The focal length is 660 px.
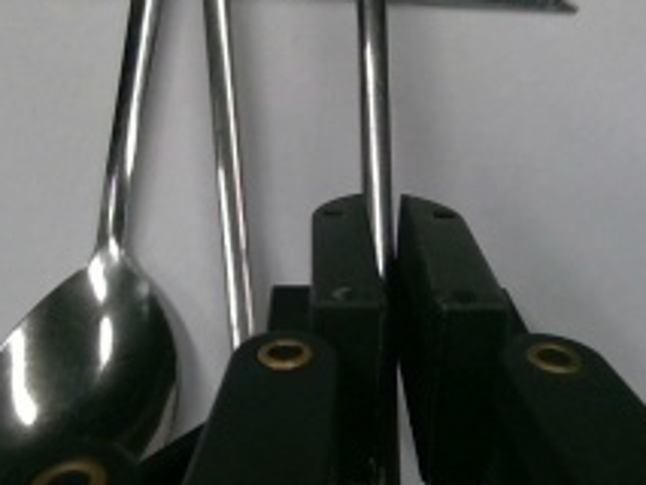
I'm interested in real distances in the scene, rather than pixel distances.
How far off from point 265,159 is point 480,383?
7.5 cm

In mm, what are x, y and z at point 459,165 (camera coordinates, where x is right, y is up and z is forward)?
(29, 16, 138)

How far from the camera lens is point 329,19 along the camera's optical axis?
0.497 ft

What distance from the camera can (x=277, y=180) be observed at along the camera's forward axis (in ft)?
0.430

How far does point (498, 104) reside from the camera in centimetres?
14.4

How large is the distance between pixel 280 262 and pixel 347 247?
27 millimetres

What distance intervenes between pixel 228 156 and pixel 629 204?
8.2 cm

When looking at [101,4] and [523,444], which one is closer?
[523,444]

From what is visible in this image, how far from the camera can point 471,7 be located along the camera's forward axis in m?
0.155

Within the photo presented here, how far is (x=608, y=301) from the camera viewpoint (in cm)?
12.7

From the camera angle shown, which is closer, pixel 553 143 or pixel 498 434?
pixel 498 434

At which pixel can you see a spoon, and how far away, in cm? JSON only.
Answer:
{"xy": [71, 368], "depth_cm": 9.6}

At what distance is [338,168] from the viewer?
137mm

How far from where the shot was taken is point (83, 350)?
0.318 ft

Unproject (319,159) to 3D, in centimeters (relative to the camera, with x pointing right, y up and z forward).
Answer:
(-0.1, 1.8, 13.7)

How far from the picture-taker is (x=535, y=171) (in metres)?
0.137

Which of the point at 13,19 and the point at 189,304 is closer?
the point at 189,304

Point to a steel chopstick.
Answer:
(368, 19)
